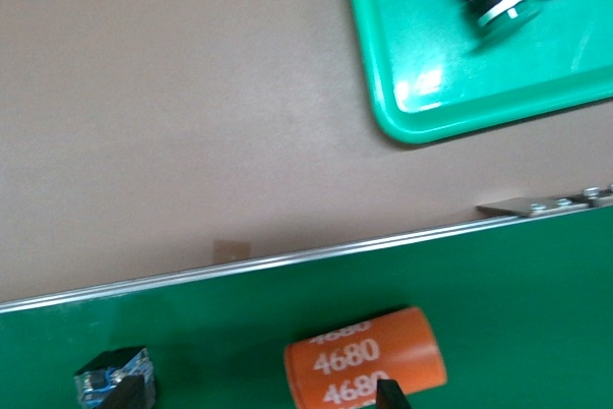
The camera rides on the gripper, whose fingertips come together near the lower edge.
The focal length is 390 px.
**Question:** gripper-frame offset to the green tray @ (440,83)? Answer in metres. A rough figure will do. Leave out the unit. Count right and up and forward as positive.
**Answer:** [+0.12, +0.16, +0.13]

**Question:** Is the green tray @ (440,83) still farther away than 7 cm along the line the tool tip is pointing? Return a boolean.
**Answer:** True

